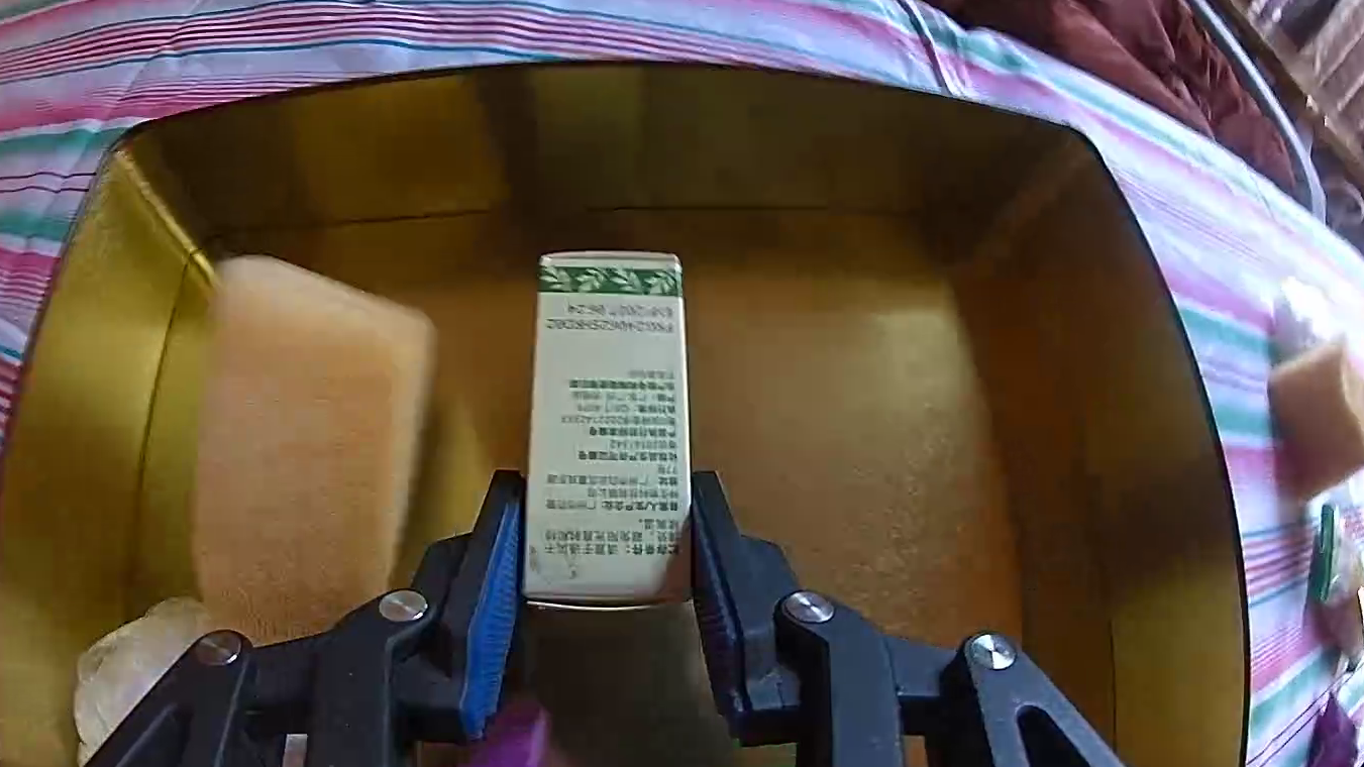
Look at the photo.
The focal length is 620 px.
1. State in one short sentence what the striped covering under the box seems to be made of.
It seems to be made of fabric.
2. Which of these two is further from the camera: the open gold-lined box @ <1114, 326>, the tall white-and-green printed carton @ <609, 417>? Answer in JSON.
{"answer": "open gold-lined box"}
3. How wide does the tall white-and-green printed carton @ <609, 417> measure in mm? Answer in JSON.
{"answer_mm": 27}
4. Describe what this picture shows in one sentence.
A black gripper holds a small printed carton over an open gold-lined box that sits on striped fabric and has a tan block inside.
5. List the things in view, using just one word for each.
Gripper, carton, box, block, cloth
